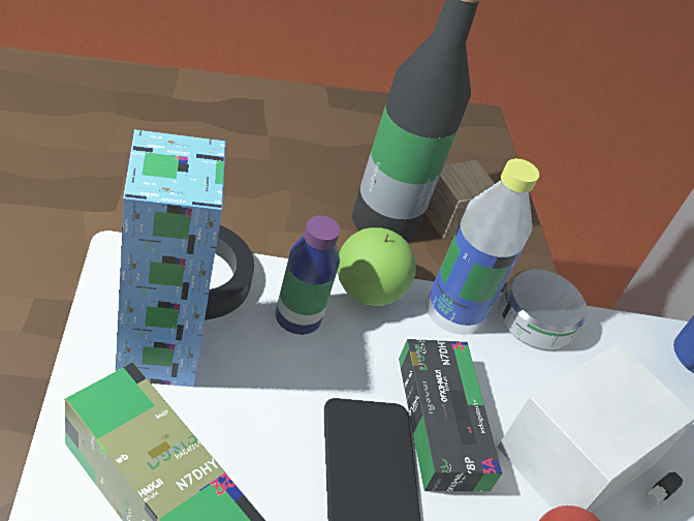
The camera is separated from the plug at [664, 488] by 0.795 meters.
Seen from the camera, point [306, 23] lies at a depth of 2.410 meters.
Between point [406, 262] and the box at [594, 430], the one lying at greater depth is point [406, 262].
